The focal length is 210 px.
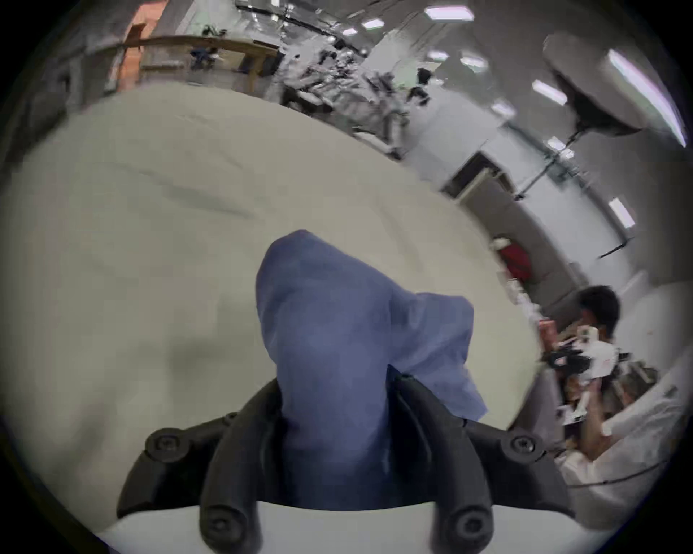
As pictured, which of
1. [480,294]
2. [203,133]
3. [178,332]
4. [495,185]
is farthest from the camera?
[495,185]

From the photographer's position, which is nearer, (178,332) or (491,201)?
(178,332)

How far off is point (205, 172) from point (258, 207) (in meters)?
0.09

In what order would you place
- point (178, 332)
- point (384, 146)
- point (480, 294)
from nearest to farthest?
point (178, 332) → point (480, 294) → point (384, 146)

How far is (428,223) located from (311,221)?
358 millimetres

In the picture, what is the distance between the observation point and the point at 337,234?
244mm

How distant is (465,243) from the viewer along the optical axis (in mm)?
589

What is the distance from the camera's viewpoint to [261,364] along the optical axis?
0.384 feet

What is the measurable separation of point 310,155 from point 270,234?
0.28m

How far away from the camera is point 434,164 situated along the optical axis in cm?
264.7

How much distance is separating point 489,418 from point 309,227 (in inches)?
13.40

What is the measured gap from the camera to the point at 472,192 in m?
1.25

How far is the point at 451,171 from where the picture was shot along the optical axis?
2.46m

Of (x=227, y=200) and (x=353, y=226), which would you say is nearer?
(x=227, y=200)

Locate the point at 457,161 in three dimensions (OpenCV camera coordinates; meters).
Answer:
(1.589, -1.673, 2.352)

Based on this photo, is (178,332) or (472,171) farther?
(472,171)

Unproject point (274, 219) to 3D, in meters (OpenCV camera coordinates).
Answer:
(-0.077, -0.062, 0.204)

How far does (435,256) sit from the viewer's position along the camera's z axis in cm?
36.8

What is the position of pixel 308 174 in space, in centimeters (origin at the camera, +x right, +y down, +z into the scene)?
(-6.3, -17.1, 30.9)

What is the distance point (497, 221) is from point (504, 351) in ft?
3.77

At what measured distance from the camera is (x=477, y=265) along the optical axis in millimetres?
519

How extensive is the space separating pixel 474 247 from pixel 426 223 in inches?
13.01

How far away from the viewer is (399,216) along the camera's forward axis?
394mm
